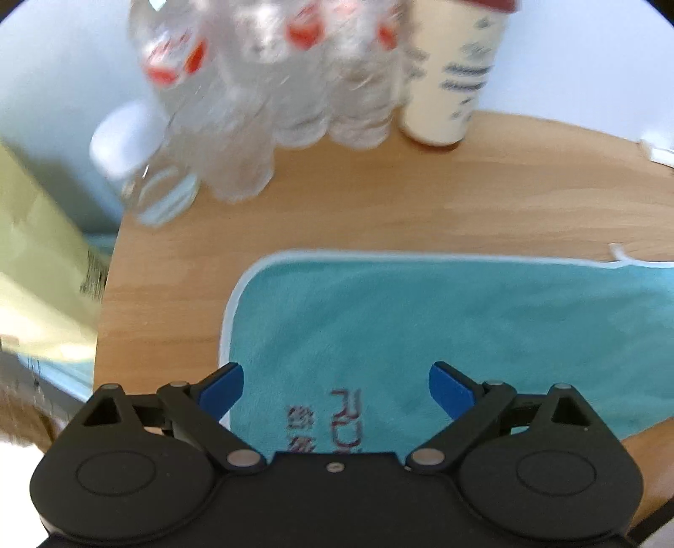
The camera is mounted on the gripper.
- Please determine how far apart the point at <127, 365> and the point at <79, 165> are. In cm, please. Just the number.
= 32.3
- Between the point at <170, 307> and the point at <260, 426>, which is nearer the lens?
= point at <260, 426>
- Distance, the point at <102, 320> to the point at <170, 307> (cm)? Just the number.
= 8.8
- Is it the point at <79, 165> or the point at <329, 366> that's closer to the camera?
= point at <329, 366>
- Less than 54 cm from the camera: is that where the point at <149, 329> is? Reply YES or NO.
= YES.
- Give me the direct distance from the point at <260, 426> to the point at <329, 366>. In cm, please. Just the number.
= 6.8
